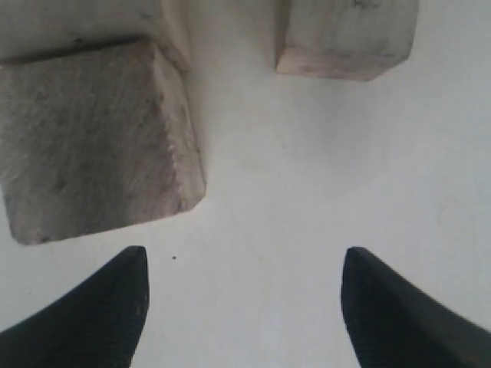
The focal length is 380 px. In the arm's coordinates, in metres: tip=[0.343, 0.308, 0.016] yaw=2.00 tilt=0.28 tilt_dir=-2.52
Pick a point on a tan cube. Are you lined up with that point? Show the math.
Tan cube: at (93, 153)
Spot straight below the gripper: (246, 240)
Error right in the image ≈ -0.038 m
Error up in the image ≈ 0.036 m
Image right, in the arm's axes = (cos(yaw), sin(yaw)) = (cos(2.00), sin(2.00)) = (-0.416, 0.909)
Image up, in the arm's axes = (-sin(yaw), cos(yaw)) = (-0.909, -0.416)
Move = error right · image right + error up · image up = -0.038 · (-0.416, 0.909) + 0.036 · (-0.909, -0.416) = (-0.017, -0.050) m
New position = tip + move = (0.343, 0.308) + (-0.017, -0.050) = (0.326, 0.258) m
Length of the move = √((-0.017)² + (-0.050)²) = 0.053 m
Lined up (within 0.02 m)? 0.053 ≥ 0.02, so no
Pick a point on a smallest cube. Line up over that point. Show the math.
Smallest cube: at (344, 34)
Spot straight below the gripper: (246, 240)
Error right in the image ≈ 0.028 m
Error up in the image ≈ 0.073 m
Image right, in the arm's axes = (cos(yaw), sin(yaw)) = (cos(2.00), sin(2.00)) = (-0.416, 0.909)
Image up, in the arm's axes = (-sin(yaw), cos(yaw)) = (-0.909, -0.416)
Move = error right · image right + error up · image up = 0.028 · (-0.416, 0.909) + 0.073 · (-0.909, -0.416) = (-0.078, -0.005) m
New position = tip + move = (0.343, 0.308) + (-0.078, -0.005) = (0.265, 0.303) m
Length of the move = √((-0.078)² + (-0.005)²) = 0.078 m
Lined up before the move (within 0.02 m)? 0.078 ≥ 0.02, so no
